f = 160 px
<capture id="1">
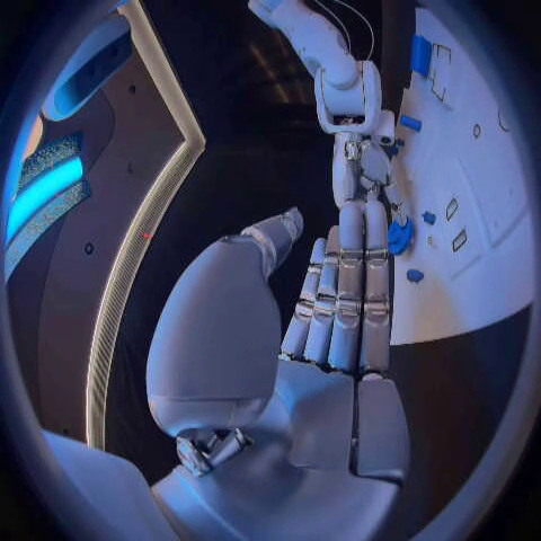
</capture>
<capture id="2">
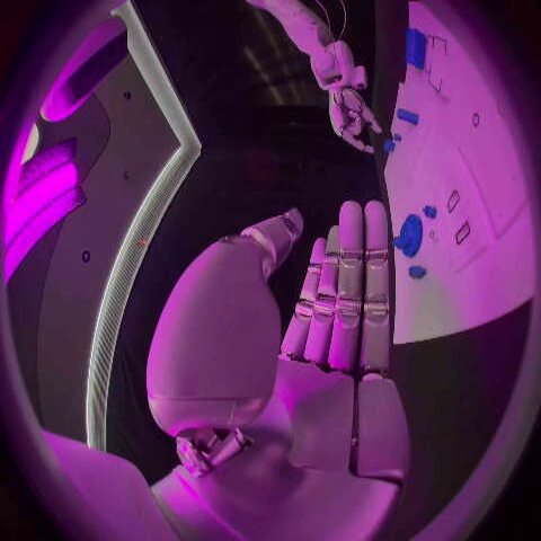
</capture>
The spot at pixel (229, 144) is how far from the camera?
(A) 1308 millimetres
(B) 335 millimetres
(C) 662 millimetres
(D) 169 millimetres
A
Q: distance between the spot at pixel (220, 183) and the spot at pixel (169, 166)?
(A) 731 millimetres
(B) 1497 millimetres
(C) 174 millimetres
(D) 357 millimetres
A
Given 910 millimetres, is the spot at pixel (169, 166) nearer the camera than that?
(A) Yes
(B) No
B
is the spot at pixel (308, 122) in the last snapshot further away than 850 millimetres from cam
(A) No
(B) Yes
B
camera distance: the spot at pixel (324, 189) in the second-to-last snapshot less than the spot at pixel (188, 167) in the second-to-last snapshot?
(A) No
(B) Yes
B
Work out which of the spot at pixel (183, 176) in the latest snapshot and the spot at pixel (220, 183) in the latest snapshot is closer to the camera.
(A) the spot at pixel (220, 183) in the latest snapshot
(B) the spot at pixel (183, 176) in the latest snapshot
A
